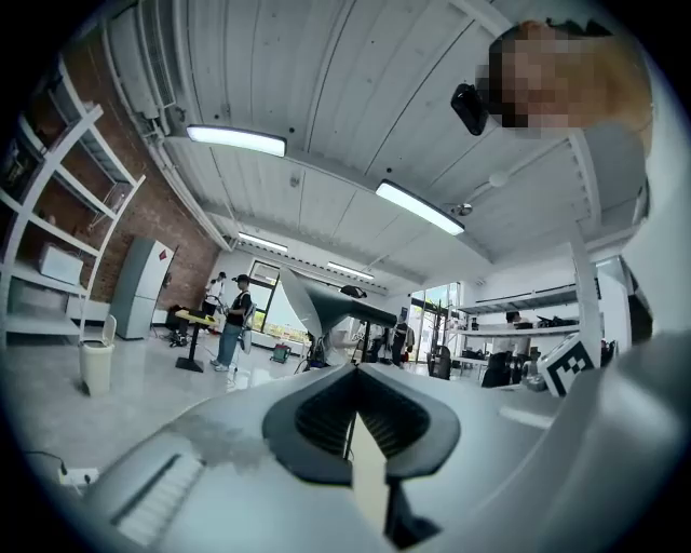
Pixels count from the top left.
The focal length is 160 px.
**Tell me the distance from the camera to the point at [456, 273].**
Around 303 cm.

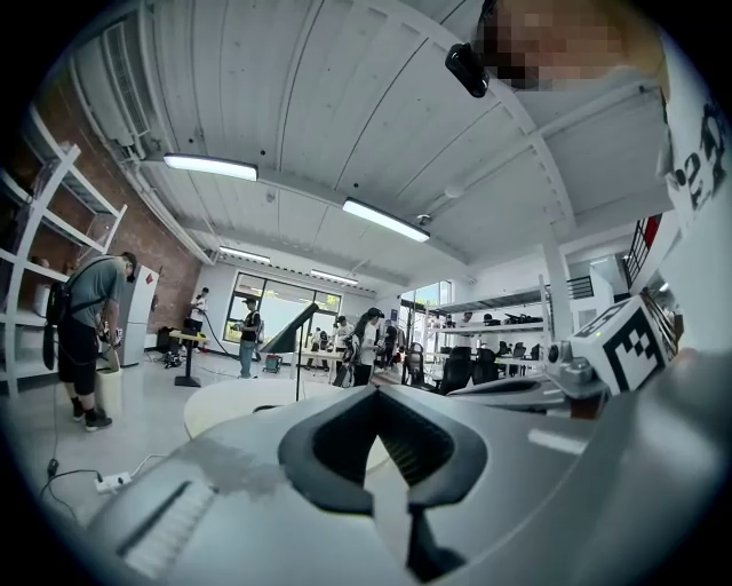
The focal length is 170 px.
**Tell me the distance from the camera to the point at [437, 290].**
Around 599 cm.

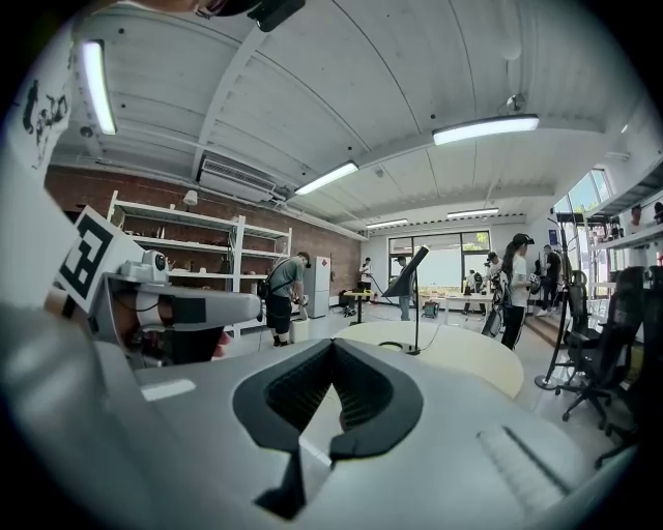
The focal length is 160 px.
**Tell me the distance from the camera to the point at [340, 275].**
Around 491 cm.

